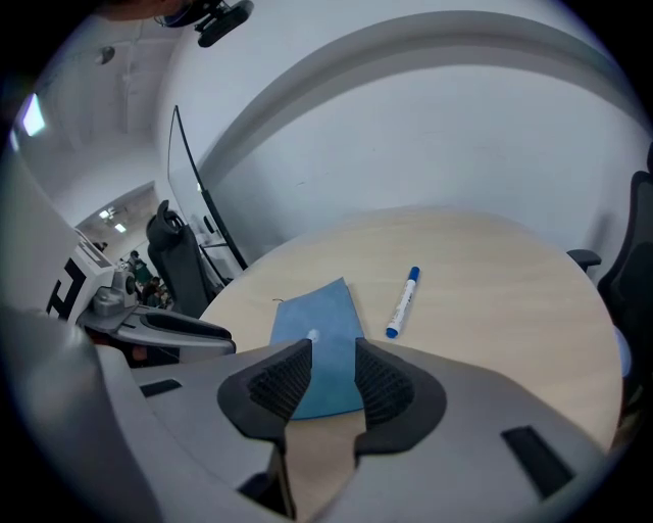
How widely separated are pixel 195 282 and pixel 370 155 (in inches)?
35.43

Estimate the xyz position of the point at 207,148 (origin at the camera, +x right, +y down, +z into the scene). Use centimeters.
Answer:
(-89.7, -83.5, 80.5)

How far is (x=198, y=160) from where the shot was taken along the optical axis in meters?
0.915

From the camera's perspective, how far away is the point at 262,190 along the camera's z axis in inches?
39.14

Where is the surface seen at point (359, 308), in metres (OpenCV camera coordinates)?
(0.050, 0.078, 0.246)

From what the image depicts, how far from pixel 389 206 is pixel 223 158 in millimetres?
1317

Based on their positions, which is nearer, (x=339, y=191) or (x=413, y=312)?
(x=413, y=312)

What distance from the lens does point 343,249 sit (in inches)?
17.97

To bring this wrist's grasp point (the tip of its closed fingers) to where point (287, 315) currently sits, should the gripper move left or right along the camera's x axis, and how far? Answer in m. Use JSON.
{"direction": "left", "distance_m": 0.073}

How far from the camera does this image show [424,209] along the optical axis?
21.62 inches

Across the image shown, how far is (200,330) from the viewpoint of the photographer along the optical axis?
136mm

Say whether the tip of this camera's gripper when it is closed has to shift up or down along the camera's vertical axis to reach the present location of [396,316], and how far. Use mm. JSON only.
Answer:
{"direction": "down", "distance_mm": 22}

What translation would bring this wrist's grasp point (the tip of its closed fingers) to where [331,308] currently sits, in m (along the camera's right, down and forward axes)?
(0.010, 0.026, 0.145)

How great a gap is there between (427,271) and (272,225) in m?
1.115

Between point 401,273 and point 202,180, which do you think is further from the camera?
point 202,180

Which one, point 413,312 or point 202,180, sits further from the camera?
point 202,180

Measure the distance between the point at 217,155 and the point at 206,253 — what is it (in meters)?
1.195

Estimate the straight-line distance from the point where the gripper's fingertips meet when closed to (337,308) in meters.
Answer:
0.144

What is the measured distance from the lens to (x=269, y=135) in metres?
0.735

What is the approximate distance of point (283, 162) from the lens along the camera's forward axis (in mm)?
809

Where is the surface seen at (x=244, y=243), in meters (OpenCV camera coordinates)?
(-0.885, -0.190, 1.485)

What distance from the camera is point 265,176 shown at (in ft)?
3.003

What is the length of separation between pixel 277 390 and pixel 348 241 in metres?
0.465

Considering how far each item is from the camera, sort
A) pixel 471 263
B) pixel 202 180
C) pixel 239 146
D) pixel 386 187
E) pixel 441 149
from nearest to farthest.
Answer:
pixel 471 263 < pixel 441 149 < pixel 386 187 < pixel 239 146 < pixel 202 180

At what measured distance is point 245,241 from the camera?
1.454 metres

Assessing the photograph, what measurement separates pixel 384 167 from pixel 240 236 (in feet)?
4.732

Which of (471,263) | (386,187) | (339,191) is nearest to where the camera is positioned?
(471,263)
